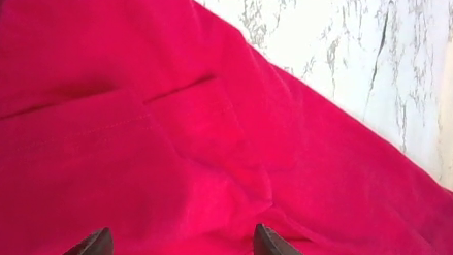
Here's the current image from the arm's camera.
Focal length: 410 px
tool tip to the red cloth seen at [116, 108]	3.8 inches
